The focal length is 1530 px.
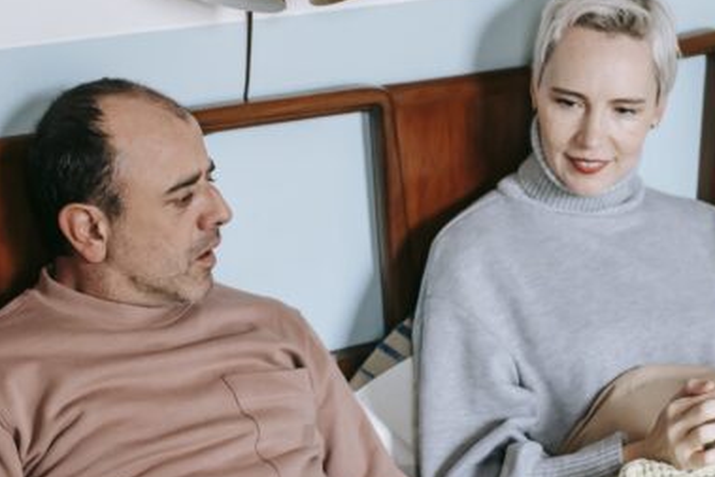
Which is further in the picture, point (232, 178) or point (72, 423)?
point (232, 178)

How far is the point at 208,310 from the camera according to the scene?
6.17 ft

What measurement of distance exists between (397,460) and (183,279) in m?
0.46

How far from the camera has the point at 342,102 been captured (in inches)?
83.3

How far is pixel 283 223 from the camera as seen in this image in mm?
2148

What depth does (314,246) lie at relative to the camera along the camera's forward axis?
2178 millimetres

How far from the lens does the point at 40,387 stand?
172 cm

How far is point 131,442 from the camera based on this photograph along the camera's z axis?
1.76 metres

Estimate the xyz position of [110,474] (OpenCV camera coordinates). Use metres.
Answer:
(-0.28, 0.27, 1.75)

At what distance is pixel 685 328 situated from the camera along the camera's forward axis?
2205mm

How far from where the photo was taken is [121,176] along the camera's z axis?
1.79 m

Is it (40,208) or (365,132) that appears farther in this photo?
(365,132)

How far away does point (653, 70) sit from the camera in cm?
219

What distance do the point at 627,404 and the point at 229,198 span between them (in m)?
0.61

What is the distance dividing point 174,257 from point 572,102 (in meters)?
0.66

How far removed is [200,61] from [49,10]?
0.23m

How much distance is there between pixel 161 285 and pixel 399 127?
0.51 m

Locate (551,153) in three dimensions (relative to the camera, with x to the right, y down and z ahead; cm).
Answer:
(28, -12, 219)

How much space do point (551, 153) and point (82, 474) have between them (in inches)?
33.1

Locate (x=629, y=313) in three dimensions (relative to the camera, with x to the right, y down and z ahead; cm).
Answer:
(38, 11, 217)

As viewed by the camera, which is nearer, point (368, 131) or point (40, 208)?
point (40, 208)
